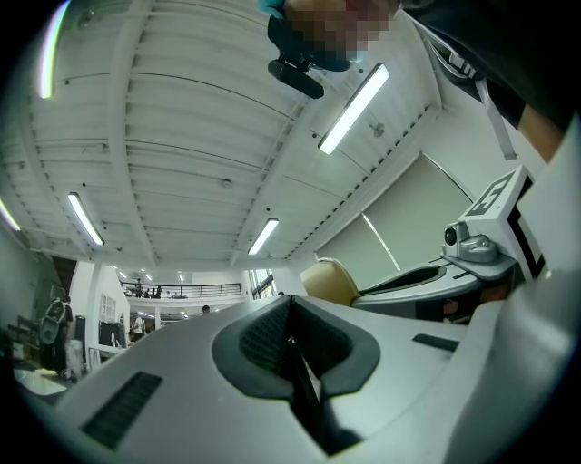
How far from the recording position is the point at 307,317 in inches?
3.49

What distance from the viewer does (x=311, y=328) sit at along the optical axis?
8.3cm

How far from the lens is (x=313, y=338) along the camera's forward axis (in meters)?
0.08

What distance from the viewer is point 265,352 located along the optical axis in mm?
73
